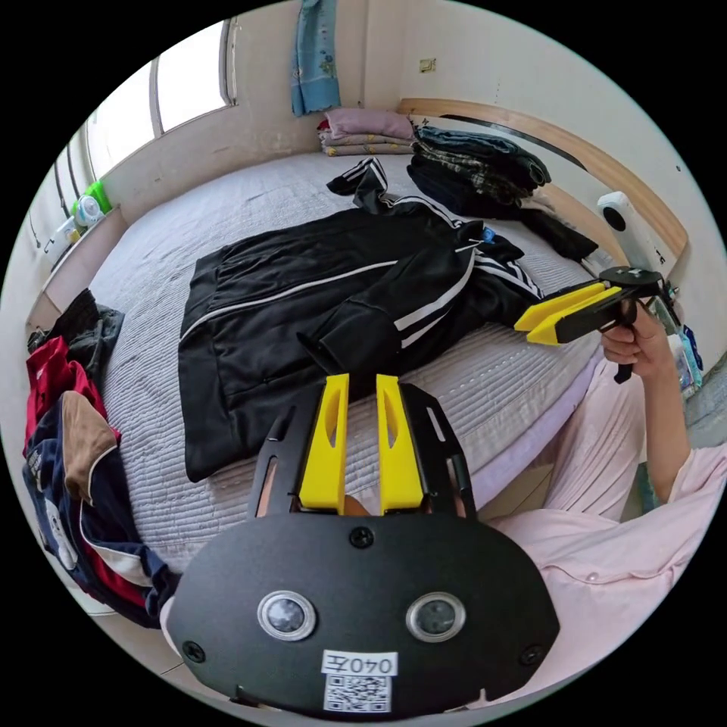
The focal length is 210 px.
Question: Am I right that point x=241, y=363 is closer to the camera than point x=396, y=221, or not?
A. No
B. Yes
Answer: B. Yes

Question: Estimate the camera's range to point x=347, y=537.
A. 4.5 cm
B. 2.9 cm
Answer: A. 4.5 cm

Question: Which sits closer to the camera, point x=530, y=453 or point x=210, y=471, in this frame?
A. point x=530, y=453
B. point x=210, y=471
Answer: B. point x=210, y=471

Question: Looking at this photo, what's the depth of point x=523, y=469?
A. 42.4 cm
B. 23.3 cm
C. 12.8 cm
Answer: B. 23.3 cm

Question: How far off is point x=458, y=420 from whoever took this picture?
A. 12.9 cm
B. 25.4 cm
Answer: B. 25.4 cm

Question: How much distance lies between point x=347, y=537 and point x=241, y=363, point to point?
A. 38.4 cm
B. 27.1 cm
Answer: B. 27.1 cm

